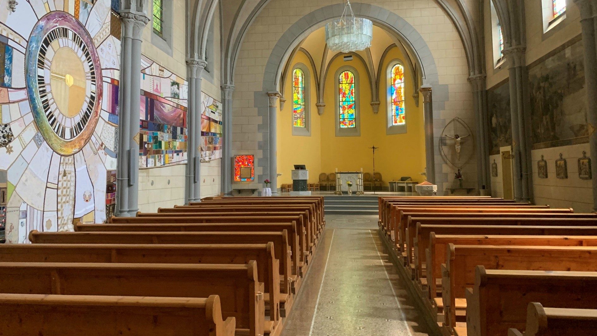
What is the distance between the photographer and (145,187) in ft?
27.5

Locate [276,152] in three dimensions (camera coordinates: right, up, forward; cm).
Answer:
(-91, 65, 1520)

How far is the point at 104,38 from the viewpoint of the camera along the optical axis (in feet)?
22.7

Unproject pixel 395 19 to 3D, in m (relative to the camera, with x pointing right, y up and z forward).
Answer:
(3.68, 5.61, 13.96)

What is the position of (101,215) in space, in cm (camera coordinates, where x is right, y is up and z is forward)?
(-365, -88, 682)

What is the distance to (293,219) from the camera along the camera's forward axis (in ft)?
15.7

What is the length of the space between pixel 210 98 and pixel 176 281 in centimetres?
1126

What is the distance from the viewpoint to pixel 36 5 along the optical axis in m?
5.16

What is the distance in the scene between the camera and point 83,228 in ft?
14.3

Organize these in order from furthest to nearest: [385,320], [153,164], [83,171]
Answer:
[153,164] → [83,171] → [385,320]

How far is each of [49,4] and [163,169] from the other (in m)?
4.60

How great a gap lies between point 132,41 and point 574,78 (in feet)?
30.4

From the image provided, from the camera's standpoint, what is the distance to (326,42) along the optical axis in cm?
1112

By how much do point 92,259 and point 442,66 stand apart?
44.8 feet

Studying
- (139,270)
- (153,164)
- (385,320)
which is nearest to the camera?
(139,270)

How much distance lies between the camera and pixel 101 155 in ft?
22.3

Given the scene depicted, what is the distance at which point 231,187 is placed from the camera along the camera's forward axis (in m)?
14.2

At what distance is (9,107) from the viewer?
466 centimetres

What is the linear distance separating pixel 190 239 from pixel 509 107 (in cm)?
1095

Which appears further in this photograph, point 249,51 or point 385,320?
point 249,51

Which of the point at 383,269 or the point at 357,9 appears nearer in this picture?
the point at 383,269

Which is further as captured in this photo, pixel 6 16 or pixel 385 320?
pixel 6 16

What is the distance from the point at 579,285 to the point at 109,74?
7.66m
